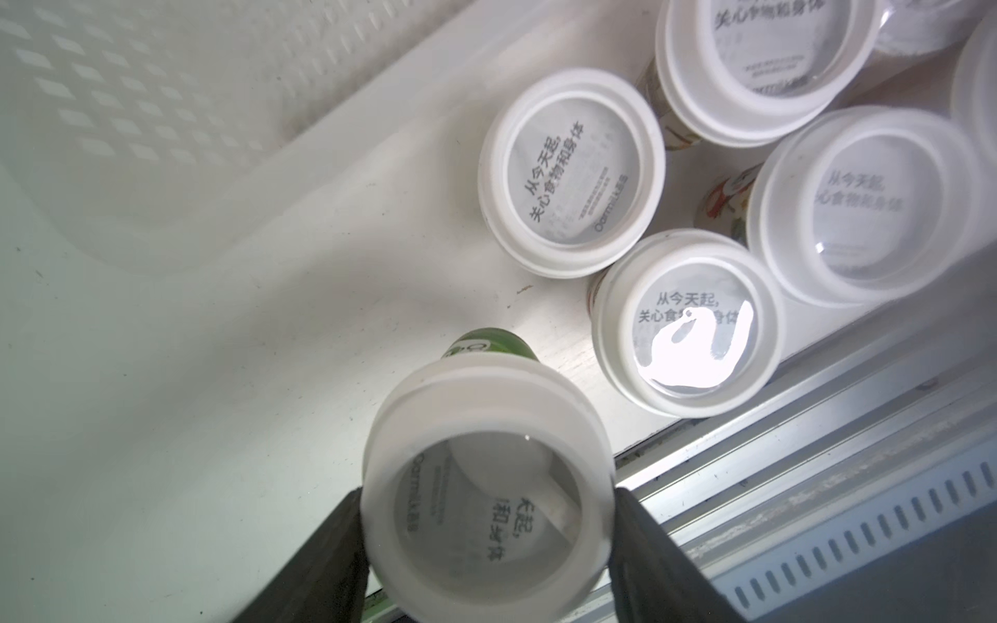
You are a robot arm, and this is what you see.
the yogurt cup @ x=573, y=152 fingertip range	11.9 cm
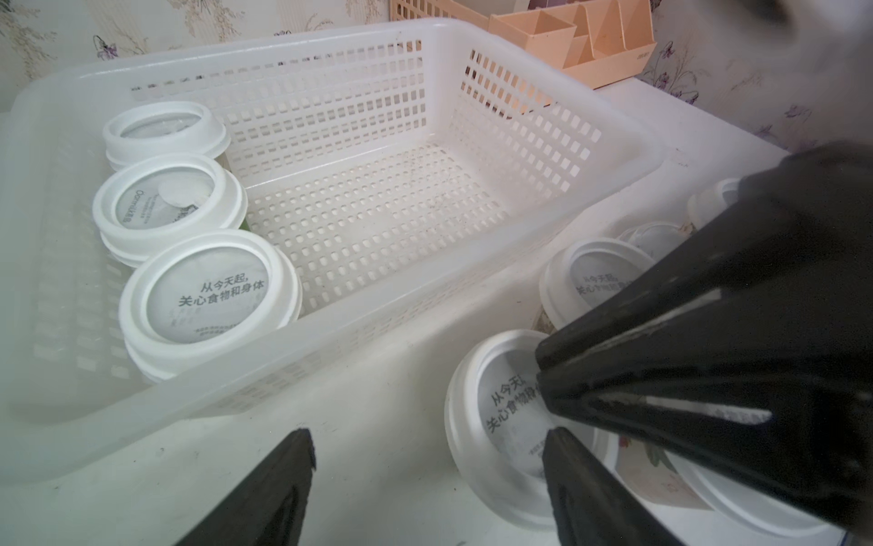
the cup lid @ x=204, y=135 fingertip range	23.3 cm
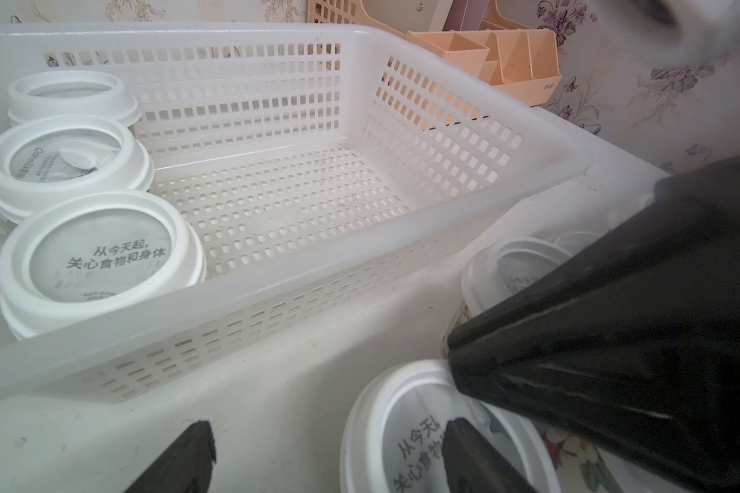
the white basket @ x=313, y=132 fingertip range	29.6 cm
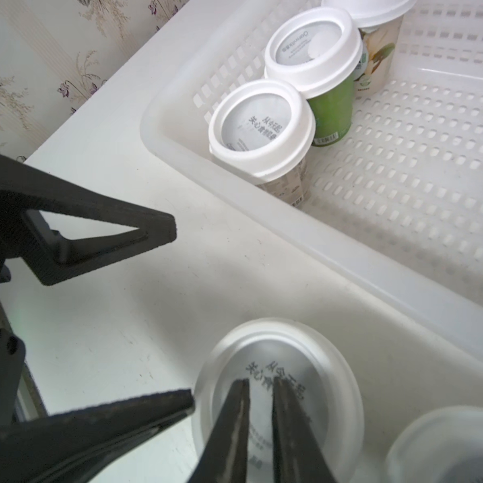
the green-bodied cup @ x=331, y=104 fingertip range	20.0 cm
